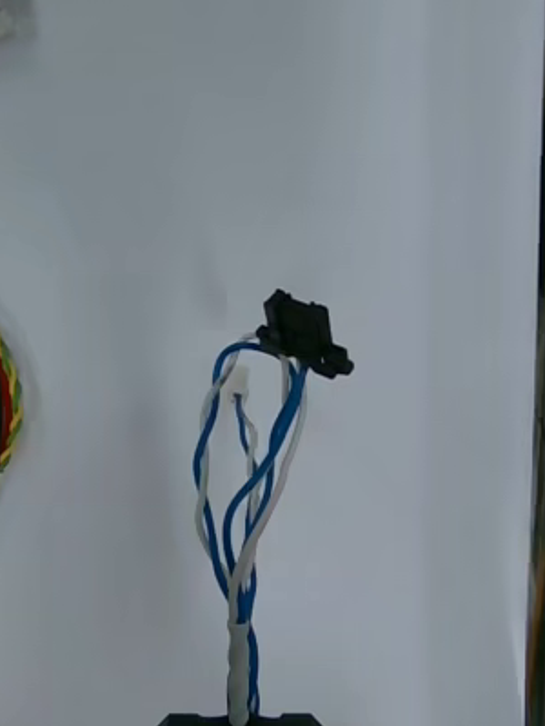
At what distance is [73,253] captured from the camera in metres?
0.155

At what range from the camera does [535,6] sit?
14.7 cm

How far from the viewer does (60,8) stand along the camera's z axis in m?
0.145

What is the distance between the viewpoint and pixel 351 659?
0.177 meters

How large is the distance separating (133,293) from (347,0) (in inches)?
2.91

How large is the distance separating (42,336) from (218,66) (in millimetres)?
69

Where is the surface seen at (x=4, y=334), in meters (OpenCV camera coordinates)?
(-0.060, -0.006, 0.159)

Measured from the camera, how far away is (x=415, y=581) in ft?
0.568

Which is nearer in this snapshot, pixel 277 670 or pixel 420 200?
pixel 420 200

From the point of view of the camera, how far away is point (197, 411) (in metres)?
0.163

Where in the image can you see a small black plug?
(307, 334)

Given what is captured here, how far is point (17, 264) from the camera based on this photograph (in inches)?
6.12

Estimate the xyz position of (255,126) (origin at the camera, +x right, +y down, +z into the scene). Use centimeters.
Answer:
(-0.4, -4.9, 15.1)

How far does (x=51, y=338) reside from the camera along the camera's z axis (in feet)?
0.522

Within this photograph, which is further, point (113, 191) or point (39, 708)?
point (39, 708)

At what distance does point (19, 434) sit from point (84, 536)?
2.9 cm

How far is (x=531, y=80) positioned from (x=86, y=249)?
0.325ft
